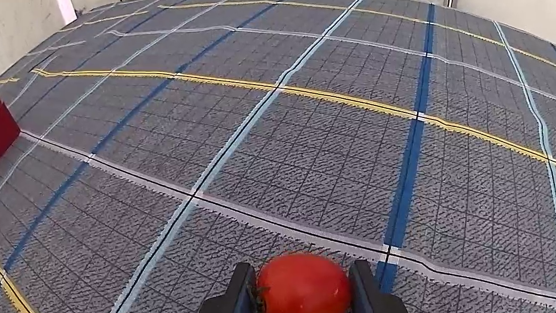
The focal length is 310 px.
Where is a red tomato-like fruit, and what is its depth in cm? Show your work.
Position in the image: (302, 291)
Edges: (257, 301), (350, 290)
Size in the image = √((350 - 257)² + (301 - 290)²) = 94 px
True size ≈ 3.3 cm
Distance = focal length · true size / size in the image = 310 · 3.3 / 94 = 10.9 cm
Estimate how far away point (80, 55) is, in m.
0.350
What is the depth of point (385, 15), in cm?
33.4
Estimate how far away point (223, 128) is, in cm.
19.8
